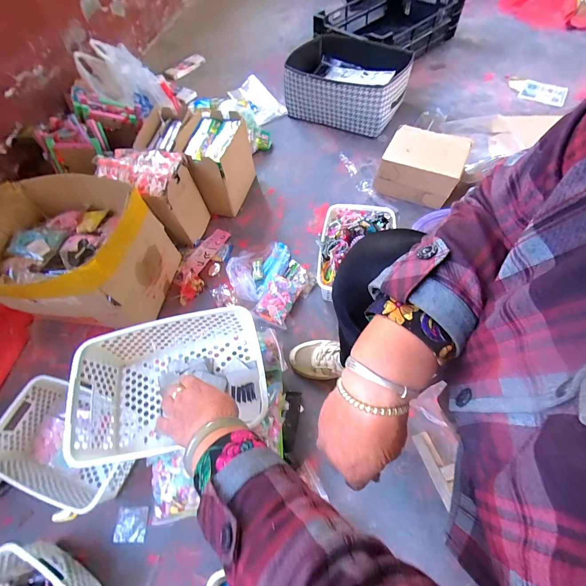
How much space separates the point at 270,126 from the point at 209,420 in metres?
1.243

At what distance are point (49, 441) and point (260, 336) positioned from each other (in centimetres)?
55.8

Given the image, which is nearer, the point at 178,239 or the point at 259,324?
the point at 259,324

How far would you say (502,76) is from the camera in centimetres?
136.7

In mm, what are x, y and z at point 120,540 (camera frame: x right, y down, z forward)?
(-351, 503, 621)

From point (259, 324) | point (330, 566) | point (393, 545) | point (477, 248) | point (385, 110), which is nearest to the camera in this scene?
point (330, 566)

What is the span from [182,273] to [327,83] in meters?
0.850

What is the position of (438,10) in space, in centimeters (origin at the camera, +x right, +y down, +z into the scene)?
(65.7, -127.7, 138.0)

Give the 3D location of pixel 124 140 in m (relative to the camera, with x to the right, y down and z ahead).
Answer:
(-0.631, -0.569, 1.143)

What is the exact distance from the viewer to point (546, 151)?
0.726 ft

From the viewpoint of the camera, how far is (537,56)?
1.425 m

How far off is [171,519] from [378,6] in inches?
88.09

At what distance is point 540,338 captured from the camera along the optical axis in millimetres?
189

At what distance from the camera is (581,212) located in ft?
0.581

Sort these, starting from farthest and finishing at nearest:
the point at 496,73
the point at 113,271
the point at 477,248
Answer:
the point at 496,73, the point at 113,271, the point at 477,248

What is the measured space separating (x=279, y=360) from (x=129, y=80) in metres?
1.377

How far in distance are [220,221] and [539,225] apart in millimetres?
954

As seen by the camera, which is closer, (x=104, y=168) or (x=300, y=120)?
(x=104, y=168)

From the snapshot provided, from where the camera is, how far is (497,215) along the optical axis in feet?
0.859

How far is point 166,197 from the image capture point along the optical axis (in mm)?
839

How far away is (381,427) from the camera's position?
0.793 ft

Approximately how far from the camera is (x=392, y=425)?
241 millimetres

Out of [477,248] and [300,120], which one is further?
[300,120]
